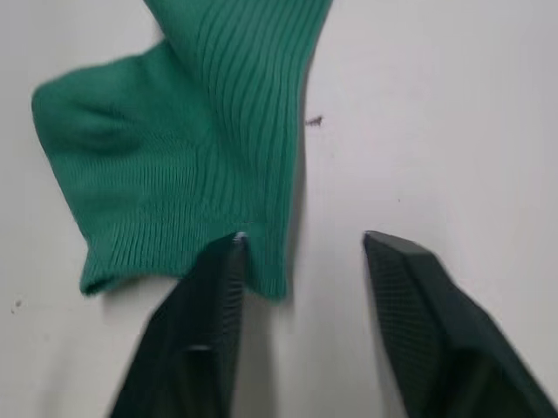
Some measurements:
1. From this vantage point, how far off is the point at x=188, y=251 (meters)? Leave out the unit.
0.101
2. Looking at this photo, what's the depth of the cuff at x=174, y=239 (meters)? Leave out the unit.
0.101
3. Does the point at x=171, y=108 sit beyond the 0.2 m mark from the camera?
no
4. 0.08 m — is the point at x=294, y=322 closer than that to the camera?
no
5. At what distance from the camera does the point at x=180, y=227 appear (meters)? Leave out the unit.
0.103
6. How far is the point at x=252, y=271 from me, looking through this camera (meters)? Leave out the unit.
0.095
